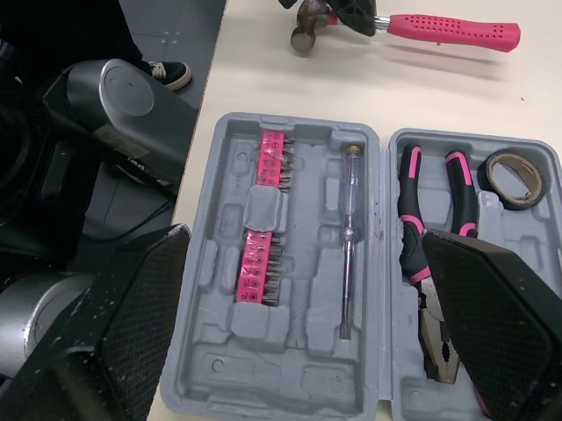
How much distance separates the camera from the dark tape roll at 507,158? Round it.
25 centimeters, roughly.
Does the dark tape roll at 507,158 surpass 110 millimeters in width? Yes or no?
No
